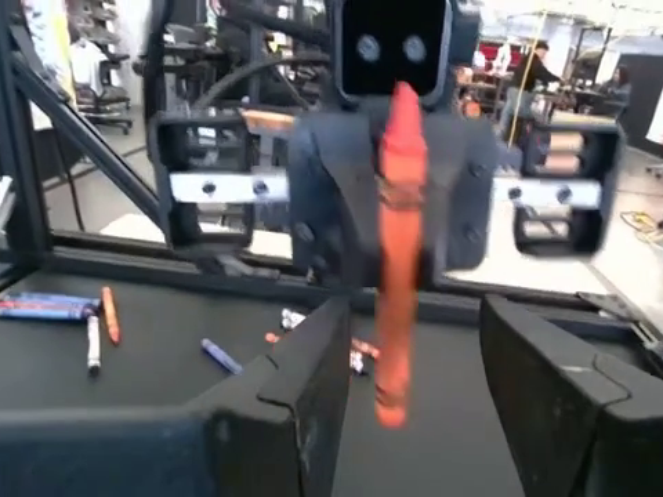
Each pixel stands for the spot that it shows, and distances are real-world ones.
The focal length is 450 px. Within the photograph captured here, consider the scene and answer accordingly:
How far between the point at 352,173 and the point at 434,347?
0.355 m

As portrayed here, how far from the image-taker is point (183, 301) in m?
0.513

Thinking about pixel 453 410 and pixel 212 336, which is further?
pixel 212 336

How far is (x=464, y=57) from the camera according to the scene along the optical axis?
17.7cm

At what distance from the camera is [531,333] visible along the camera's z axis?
0.080 metres

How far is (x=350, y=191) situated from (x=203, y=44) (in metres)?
1.994

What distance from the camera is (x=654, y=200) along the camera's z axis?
3.701 meters

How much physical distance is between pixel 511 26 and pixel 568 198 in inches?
192.34

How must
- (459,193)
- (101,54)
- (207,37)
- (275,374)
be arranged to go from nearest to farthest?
(275,374) → (459,193) → (207,37) → (101,54)

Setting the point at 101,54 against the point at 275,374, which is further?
the point at 101,54

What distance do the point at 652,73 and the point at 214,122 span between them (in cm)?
497.2

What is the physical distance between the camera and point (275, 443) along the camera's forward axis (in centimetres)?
5.4

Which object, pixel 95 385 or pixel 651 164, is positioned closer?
pixel 95 385

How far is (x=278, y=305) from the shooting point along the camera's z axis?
517 millimetres

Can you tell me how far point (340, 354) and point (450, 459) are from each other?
0.298m

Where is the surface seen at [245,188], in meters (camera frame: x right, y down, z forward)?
(-0.034, -0.024, 0.186)

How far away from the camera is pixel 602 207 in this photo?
0.573 ft

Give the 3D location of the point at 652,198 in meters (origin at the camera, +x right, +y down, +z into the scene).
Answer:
(2.893, -0.455, 3.763)

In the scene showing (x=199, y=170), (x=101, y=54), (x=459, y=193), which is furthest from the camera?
(x=101, y=54)

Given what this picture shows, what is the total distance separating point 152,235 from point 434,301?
38.9cm

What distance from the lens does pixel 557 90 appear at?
4264 mm

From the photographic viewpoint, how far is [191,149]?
0.186m

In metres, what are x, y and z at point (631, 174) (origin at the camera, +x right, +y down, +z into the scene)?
(2.947, -0.726, 4.117)
